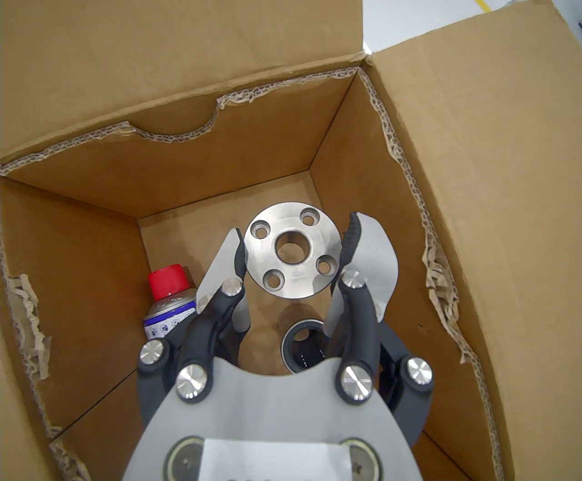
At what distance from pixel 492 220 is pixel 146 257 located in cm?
30.3

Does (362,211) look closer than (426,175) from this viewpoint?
No

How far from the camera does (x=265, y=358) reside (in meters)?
0.251

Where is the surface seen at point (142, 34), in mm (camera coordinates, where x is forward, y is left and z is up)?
(95, 63, 93)

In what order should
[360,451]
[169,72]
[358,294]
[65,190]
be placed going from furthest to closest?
[65,190] → [169,72] → [358,294] → [360,451]

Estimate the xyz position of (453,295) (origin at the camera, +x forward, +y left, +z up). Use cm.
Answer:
(11.3, -9.7, -3.3)

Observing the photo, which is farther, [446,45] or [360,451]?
[446,45]

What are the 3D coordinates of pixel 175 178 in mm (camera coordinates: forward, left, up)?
(190, 90, 49)

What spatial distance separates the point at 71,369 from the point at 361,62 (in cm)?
25.2

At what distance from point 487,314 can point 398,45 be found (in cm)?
15.6

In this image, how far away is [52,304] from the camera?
12.5 centimetres

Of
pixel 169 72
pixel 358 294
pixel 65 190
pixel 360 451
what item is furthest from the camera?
pixel 65 190

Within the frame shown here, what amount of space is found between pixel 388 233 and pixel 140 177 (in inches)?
7.58

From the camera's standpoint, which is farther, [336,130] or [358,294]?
[336,130]

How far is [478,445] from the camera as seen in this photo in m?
0.117

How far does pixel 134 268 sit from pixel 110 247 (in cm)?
3.6

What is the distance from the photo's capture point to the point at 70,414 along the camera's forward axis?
11.2 cm

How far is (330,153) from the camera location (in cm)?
19.7

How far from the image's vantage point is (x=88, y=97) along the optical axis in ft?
0.336

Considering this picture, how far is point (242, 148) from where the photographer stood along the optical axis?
177 millimetres

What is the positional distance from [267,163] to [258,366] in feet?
0.746

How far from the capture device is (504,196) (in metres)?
0.103

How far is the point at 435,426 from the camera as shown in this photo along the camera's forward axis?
16.1 cm
